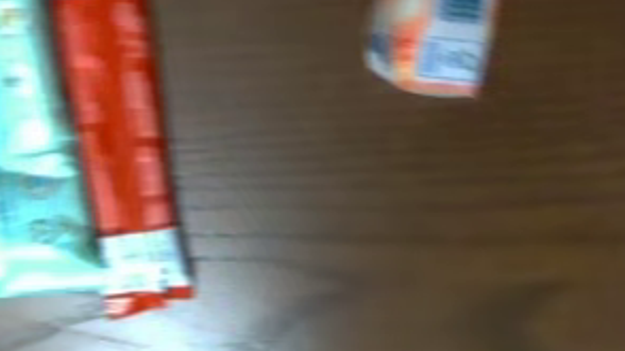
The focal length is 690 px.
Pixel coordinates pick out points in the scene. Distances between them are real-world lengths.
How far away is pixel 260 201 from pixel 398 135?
5.4 centimetres

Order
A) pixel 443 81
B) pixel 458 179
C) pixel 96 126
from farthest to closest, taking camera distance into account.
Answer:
pixel 458 179
pixel 96 126
pixel 443 81

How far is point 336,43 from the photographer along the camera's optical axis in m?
0.238

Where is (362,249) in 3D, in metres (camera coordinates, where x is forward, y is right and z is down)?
(0.258, 0.018, 0.028)

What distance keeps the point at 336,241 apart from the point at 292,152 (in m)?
0.038

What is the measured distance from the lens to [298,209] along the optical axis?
0.828 feet

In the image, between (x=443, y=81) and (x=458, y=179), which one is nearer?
(x=443, y=81)

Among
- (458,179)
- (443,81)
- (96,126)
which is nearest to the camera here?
(443,81)

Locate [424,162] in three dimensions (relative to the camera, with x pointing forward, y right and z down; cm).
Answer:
(25.2, 3.9, -0.4)

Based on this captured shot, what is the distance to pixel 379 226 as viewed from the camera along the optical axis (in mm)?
257

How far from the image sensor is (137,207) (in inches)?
9.35

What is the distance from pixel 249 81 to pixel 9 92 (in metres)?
0.080

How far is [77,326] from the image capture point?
25.7 centimetres

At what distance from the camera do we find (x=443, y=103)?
0.811ft

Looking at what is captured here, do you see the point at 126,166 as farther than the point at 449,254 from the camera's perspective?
No

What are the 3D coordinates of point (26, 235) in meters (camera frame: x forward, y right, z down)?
(0.224, -0.097, 0.020)

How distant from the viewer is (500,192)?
0.844 ft

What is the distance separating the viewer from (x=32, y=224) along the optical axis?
22.4 cm

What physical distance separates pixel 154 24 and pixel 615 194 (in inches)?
6.86

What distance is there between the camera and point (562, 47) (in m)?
0.246

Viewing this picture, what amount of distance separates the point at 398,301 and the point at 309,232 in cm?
4.4

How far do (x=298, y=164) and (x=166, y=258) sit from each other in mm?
58
